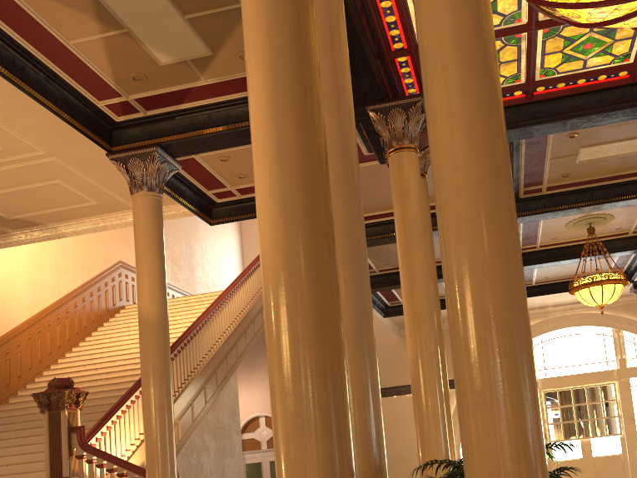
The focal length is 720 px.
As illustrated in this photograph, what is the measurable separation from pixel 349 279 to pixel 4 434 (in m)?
10.1

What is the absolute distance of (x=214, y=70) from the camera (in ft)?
27.1

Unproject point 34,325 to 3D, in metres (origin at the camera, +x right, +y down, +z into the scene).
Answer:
(-5.59, 1.75, 14.87)

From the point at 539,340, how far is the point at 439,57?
21903mm

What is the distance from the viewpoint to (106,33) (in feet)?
24.7

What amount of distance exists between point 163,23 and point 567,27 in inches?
161

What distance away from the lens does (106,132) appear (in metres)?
9.18

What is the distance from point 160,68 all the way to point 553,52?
4260 mm

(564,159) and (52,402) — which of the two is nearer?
(52,402)

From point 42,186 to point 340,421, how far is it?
9.14 meters

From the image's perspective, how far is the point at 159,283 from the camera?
8857 millimetres

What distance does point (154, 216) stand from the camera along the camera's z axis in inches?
358

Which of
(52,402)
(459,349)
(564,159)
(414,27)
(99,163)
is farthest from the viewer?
(564,159)

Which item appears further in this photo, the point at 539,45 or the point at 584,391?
the point at 584,391

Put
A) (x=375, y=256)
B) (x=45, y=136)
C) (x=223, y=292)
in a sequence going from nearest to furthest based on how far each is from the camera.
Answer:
(x=45, y=136), (x=223, y=292), (x=375, y=256)

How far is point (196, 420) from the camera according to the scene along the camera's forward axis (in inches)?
484

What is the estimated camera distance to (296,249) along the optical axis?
323cm

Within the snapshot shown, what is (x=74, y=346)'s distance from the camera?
52.5 feet

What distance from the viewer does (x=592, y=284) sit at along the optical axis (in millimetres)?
13682

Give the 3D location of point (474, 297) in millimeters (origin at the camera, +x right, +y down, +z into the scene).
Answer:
(648, 240, 2965)

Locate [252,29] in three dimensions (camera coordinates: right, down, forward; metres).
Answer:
(-0.31, -0.95, 3.61)

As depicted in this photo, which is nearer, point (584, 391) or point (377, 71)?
point (377, 71)

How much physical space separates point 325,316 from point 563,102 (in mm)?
7122
